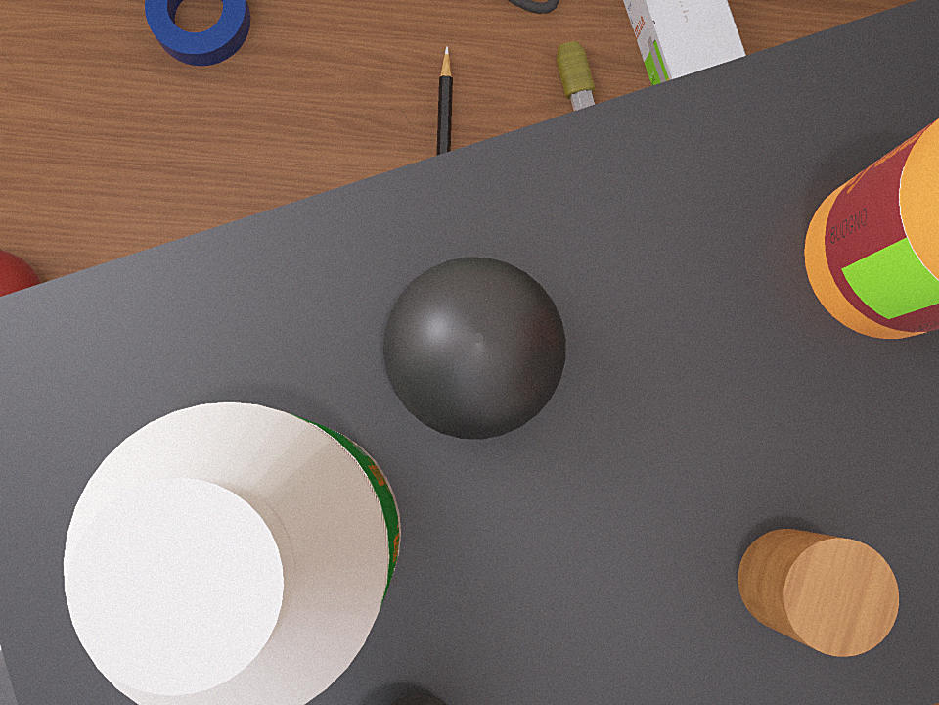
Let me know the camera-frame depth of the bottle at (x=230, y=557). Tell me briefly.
Approximately 15.5 cm.
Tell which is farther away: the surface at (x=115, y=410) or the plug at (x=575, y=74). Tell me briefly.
The plug at (x=575, y=74) is further away.
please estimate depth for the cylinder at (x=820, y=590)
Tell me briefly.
It's 24.0 cm away.
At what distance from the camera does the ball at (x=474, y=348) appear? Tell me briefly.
Around 23.7 cm.
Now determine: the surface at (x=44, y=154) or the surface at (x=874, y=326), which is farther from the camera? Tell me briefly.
It would be the surface at (x=44, y=154).
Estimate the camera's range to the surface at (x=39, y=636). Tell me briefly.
It's about 27.0 cm away.
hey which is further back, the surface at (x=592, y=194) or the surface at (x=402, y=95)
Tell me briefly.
The surface at (x=402, y=95) sits farther back.
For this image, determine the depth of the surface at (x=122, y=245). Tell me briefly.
Roughly 63.6 cm.
